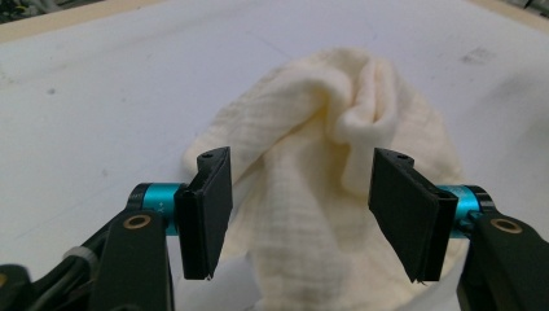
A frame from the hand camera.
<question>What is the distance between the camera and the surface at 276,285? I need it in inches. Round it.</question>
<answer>Approximately 5 in.</answer>
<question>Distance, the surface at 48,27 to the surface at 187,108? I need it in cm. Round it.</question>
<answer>Straight line: 19 cm.</answer>
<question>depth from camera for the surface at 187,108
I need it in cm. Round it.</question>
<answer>About 23 cm.</answer>
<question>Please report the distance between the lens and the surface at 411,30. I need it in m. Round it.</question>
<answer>It's 0.35 m away.</answer>
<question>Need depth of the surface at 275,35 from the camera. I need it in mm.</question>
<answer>Roughly 311 mm from the viewpoint.</answer>
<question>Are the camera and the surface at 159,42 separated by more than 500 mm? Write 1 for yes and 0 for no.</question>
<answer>0</answer>
